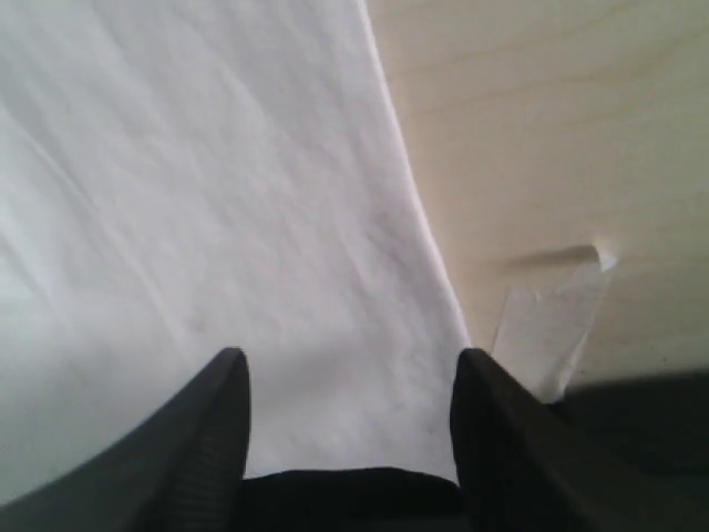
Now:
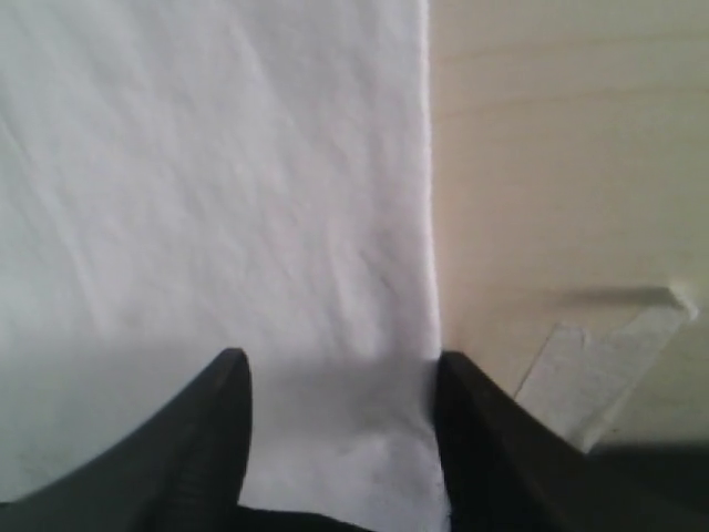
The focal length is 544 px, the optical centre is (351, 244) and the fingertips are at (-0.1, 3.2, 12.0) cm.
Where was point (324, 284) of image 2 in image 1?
[344, 267]
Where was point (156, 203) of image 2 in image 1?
[201, 224]
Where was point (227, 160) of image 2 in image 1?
[243, 178]
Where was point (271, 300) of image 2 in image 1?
[301, 289]
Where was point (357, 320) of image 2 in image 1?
[378, 293]
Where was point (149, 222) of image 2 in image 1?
[198, 239]
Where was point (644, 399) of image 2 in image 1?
[599, 343]
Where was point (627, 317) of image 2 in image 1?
[566, 274]
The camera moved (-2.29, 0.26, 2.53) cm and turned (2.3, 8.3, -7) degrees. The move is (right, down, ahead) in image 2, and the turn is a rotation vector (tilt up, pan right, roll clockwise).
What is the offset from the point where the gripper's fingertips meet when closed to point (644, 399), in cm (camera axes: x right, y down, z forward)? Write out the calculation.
Same point in image 1: (599, 343)
Lens distortion: small
Without the rotation = (599, 343) rotated by (-2.3, -8.3, 7) degrees = (497, 384)
Parallax in x = 497 − 644 = -147 px
Pixels from centre = 497 − 351 = 146 px
Depth = (focal length × move right − pixels from centre × move ahead) / parallax = (544 × (-2.29) − 146 × 2.53) / (-147) = (-1245.76 − 369.38) / (-147) = -1615.14 / (-147) = 11.0 cm
Right of the camera = (x − centre x) × depth / focal length = (644 − 351) × 11.0 / 544 = 5.9 cm
Down from the camera = (y − centre y) × depth / focal length = (399 − 244) × 11.0 / 544 = 3.1 cm
From the fingertips = (right, down, depth) − fingertips = (5.9, 3.1, 11.0) − (-0.1, 3.2, 12.0) = (6.0, -0.1, -1.0) cm
Between the fingers? no
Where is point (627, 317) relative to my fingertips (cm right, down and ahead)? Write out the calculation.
Same point in image 1: (566, 274)
Lens distortion: small
Without the rotation = (566, 274) rotated by (-2.3, -8.3, 7) degrees = (474, 314)
Parallax in x = 474 − 627 = -153 px
Pixels from centre = 474 − 351 = 123 px
Depth = (focal length × move right − pixels from centre × move ahead) / parallax = (544 × (-2.29) − 123 × 2.53) / (-153) = (-1245.76 − 311.19) / (-153) = -1556.95 / (-153) = 10.2 cm
Right of the camera = (x − centre x) × depth / focal length = (627 − 351) × 10.2 / 544 = 5.2 cm
Down from the camera = (y − centre y) × depth / focal length = (317 − 244) × 10.2 / 544 = 1.4 cm
From the fingertips = (right, down, depth) − fingertips = (5.2, 1.4, 10.2) − (-0.1, 3.2, 12.0) = (5.3, -1.8, -1.8) cm
Between the fingers? no
